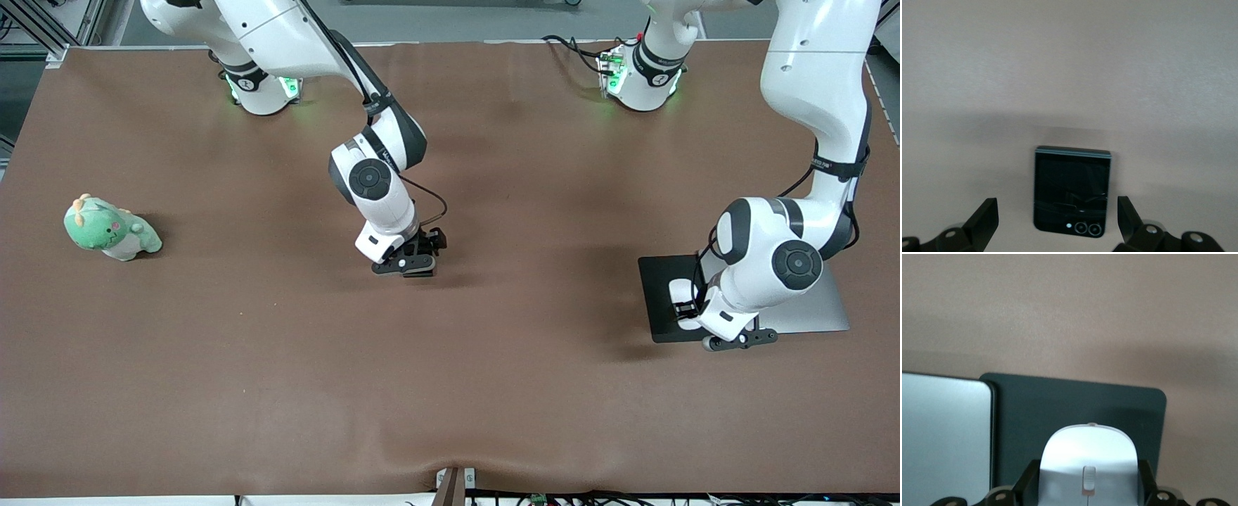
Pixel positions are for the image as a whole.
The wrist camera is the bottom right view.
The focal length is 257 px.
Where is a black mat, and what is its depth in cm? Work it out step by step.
Pixel: (1077, 411)
Opposite edges: (995, 428), (1164, 415)
Size in pixels = √((1164 - 995)² + (428 - 415)²) = 169 px
True size ≈ 14.8 cm
Distance from the camera = focal length · true size / size in pixels = 257 · 14.8 / 169 = 22.5 cm
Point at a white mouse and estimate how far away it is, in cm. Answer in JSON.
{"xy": [1088, 488], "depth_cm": 14.0}
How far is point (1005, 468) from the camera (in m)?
0.231
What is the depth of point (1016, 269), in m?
0.205
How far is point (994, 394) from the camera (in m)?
0.212
